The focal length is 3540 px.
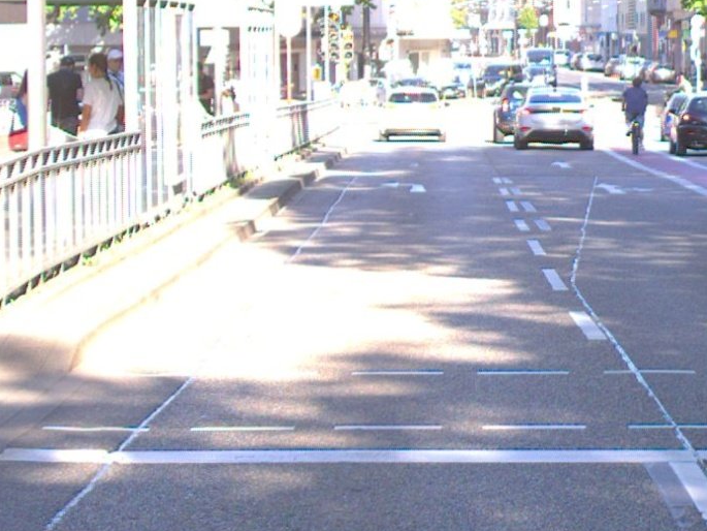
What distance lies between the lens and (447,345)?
22237 millimetres

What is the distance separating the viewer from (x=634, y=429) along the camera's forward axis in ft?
55.7

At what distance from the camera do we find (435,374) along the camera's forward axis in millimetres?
19988

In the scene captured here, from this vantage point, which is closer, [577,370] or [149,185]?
[577,370]

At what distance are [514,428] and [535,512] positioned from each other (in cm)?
339

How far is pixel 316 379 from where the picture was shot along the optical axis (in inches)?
781

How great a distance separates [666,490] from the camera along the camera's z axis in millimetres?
14347

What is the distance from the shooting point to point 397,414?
17.8m

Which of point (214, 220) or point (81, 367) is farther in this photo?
point (214, 220)

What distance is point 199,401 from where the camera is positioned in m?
18.6

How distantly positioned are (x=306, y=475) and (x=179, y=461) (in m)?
0.77

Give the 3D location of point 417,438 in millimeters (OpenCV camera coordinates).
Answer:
(302, 805, 16590)

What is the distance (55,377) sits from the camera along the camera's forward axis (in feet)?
65.1

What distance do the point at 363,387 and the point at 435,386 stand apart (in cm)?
39

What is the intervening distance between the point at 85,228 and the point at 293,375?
20.0 feet

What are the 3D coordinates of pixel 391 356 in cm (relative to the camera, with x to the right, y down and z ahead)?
(23, 55, 2139)

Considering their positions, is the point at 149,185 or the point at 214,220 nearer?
the point at 149,185

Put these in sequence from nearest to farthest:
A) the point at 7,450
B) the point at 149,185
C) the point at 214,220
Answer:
1. the point at 7,450
2. the point at 149,185
3. the point at 214,220

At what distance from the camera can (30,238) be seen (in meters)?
22.7

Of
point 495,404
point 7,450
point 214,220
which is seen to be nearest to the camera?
point 7,450

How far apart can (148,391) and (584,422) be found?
2.92 metres

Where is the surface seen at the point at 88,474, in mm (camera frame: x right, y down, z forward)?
(-1124, 880, 15119)

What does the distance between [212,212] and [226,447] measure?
22.6 metres
